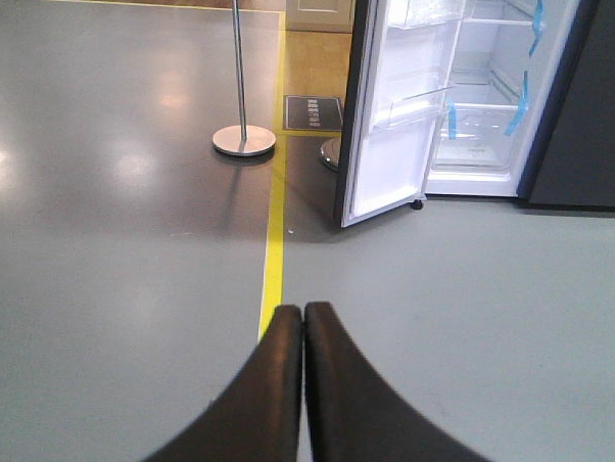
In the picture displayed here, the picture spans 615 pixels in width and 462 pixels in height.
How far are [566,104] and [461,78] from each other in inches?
21.32

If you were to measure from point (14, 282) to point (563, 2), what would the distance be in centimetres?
180.4

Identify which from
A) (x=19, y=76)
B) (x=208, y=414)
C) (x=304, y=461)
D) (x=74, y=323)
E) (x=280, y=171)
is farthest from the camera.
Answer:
(x=19, y=76)

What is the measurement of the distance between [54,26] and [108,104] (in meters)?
1.658

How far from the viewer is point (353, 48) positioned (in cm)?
132.9

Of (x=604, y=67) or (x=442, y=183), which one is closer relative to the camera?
(x=604, y=67)

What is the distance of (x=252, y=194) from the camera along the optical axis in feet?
6.077

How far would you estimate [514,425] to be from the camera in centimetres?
113.1

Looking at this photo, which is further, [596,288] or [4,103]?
[4,103]

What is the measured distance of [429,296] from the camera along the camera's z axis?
144.9cm

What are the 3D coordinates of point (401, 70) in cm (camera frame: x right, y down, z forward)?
(26.2, -44.7, 139.0)

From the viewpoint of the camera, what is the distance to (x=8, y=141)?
2.114m

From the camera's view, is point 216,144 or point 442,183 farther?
point 216,144

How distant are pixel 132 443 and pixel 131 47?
9.460 ft

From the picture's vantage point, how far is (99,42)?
3340 mm

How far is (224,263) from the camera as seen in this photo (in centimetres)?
152.5

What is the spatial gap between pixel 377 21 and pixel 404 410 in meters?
1.304

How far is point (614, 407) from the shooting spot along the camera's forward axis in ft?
3.873

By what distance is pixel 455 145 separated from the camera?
1816 millimetres

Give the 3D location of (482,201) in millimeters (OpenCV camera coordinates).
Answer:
(649, -109, 1885)

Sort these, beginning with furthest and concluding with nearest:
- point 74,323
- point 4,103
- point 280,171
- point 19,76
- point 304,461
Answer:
point 19,76
point 4,103
point 280,171
point 74,323
point 304,461

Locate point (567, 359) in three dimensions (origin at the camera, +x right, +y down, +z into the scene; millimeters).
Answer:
(648, 319, 1292)

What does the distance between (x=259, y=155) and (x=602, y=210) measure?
132.1 centimetres
